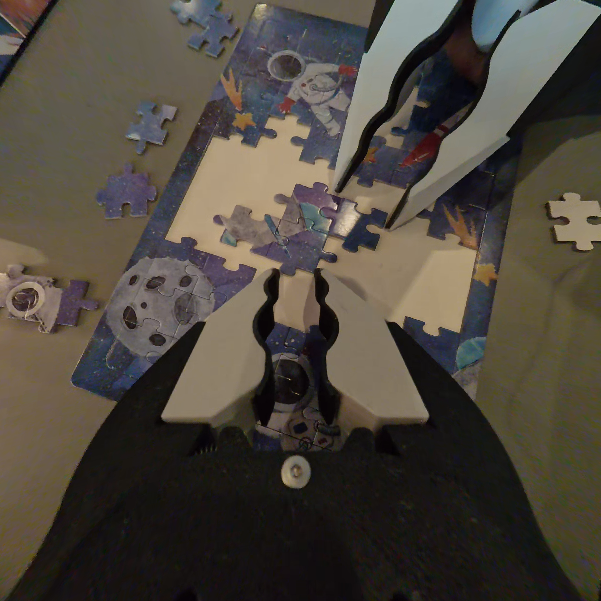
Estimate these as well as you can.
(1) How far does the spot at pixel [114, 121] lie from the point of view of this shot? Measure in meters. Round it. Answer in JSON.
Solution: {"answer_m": 0.18}
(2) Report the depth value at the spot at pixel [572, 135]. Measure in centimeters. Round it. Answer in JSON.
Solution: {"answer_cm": 17}
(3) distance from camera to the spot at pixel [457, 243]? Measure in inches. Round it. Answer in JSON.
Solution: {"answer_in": 6}
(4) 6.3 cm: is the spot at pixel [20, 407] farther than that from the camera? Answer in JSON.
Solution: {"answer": true}
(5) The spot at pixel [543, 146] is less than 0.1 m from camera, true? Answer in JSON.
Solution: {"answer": false}
